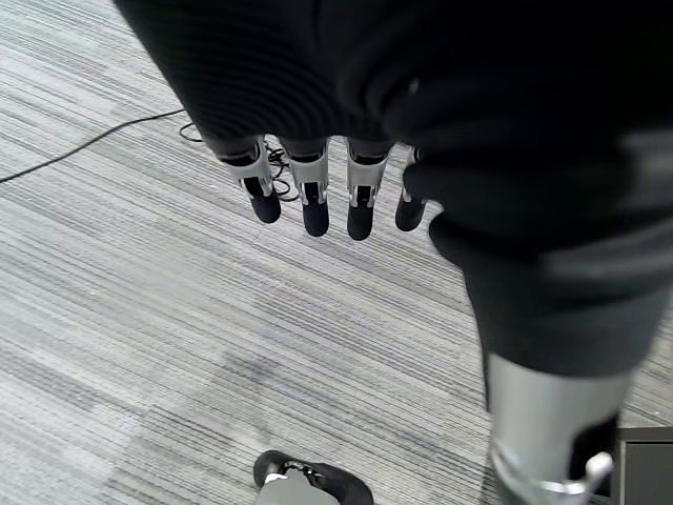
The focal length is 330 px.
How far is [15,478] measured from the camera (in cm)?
45.7

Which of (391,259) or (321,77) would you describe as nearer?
(321,77)

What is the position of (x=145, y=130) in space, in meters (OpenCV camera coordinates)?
(-0.411, -0.296, 0.685)

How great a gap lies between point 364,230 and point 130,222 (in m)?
0.591

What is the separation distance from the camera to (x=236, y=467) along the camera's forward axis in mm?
498

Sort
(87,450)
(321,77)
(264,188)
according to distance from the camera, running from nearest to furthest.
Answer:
(321,77) → (264,188) → (87,450)

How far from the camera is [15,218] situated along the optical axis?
1.962 ft

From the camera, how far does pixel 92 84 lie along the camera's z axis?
2.338 feet

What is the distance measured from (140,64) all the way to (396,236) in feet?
2.277

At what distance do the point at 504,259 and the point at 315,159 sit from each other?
0.331 feet

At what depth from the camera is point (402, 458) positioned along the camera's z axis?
53.3 centimetres

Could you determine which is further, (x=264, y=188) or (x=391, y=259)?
(x=391, y=259)

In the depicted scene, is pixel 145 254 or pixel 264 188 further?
pixel 145 254

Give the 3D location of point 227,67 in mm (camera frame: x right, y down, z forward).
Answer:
(-22, -38, 61)

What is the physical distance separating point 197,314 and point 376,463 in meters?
0.383

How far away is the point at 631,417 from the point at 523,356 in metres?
0.724

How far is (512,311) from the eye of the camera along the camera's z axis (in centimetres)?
6.6

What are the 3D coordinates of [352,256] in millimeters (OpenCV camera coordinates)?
(16, -34, 637)

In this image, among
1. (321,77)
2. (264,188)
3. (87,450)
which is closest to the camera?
(321,77)

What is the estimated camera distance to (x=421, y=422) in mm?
553

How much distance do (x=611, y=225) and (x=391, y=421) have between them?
55.3cm

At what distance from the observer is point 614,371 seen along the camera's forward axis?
75mm

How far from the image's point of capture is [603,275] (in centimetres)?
6.1
